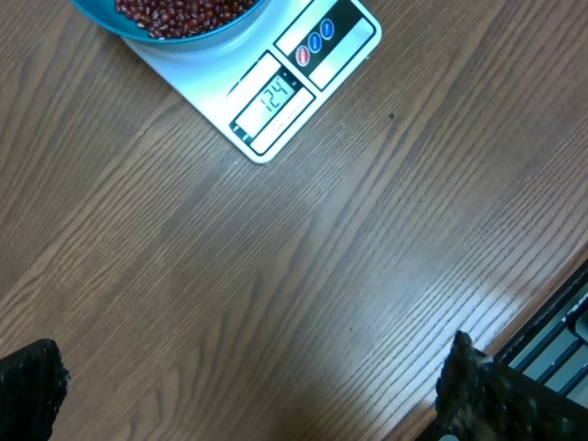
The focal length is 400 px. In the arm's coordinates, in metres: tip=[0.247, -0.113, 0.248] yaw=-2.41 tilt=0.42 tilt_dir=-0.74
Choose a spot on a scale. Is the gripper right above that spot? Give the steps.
Scale: at (259, 80)
Where the gripper would land: (271, 249)
Offset right in the image ~ -0.011 m
Offset up in the image ~ 0.142 m
Image right, in the arm's axes = (cos(yaw), sin(yaw)) = (cos(-2.41), sin(-2.41)) = (-0.744, -0.668)
Image up, in the arm's axes = (-sin(yaw), cos(yaw)) = (0.668, -0.744)
Move = offset right * image right + offset up * image up = -0.011 * (-0.744, -0.668) + 0.142 * (0.668, -0.744) = (0.103, -0.098) m
Target = tip + move = (0.247, -0.113) + (0.103, -0.098) = (0.350, -0.211) m
Distance to move = sqrt(0.103**2 + (-0.098)**2) = 0.142 m
Lined up (within 0.02 m)? 0.142 >= 0.02, so no
